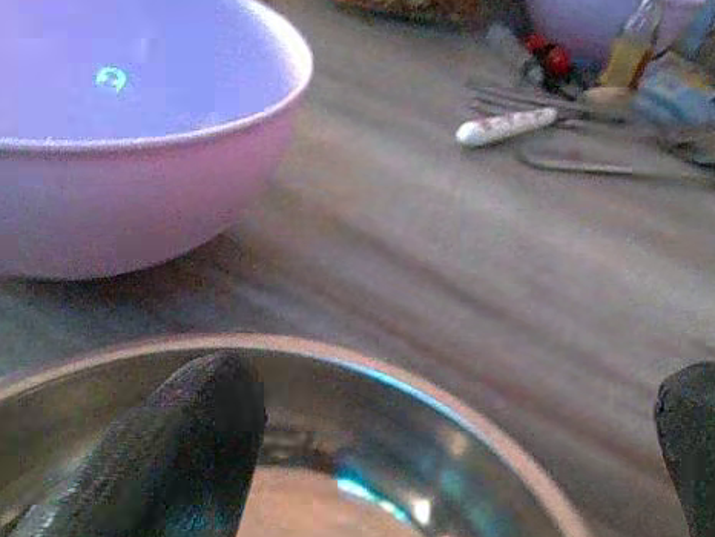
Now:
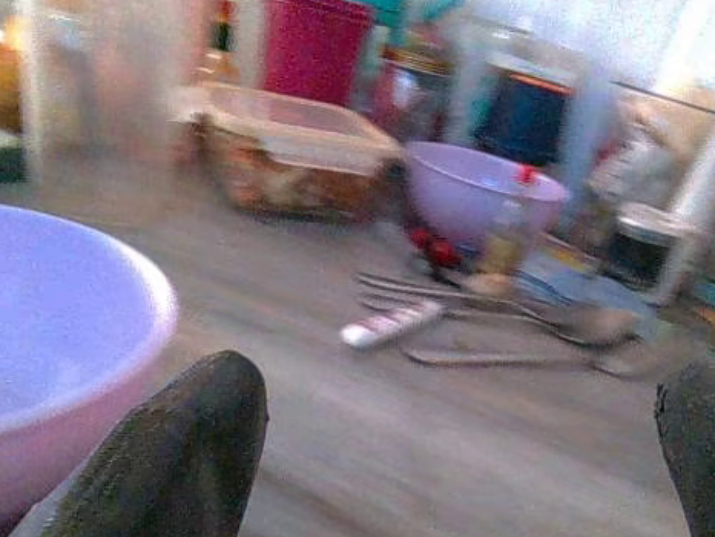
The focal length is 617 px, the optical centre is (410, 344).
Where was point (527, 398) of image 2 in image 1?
[644, 208]
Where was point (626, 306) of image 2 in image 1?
out of view
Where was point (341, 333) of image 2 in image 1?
[451, 131]
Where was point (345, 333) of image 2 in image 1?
[456, 131]
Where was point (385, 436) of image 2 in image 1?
[500, 228]
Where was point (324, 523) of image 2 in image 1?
[442, 295]
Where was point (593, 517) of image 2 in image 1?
[708, 320]
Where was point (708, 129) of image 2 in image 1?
out of view
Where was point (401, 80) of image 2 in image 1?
out of view
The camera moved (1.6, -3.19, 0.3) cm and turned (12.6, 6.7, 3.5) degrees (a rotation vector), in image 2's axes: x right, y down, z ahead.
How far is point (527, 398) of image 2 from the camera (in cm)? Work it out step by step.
In image 1: (644, 208)
Lens distortion: small
Without the rotation = (644, 208) rotated by (-12.6, -6.7, -3.5) degrees = (556, 337)
Shift in y = 337 - 398 = -61 px
Pixels from centre = 337 - 344 = -7 px
Depth = (focal length × move down - pixels from centre × move ahead) / shift = (617 × (-3.19) - (-7) × 0.3) / (-61) = (-1968.23 - (-2.1)) / (-61) = -1966.13 / (-61) = 32.2 cm
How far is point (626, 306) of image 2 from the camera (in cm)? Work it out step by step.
In image 1: out of view, so can't triangulate
Estimated depth ≈ 45.3 cm
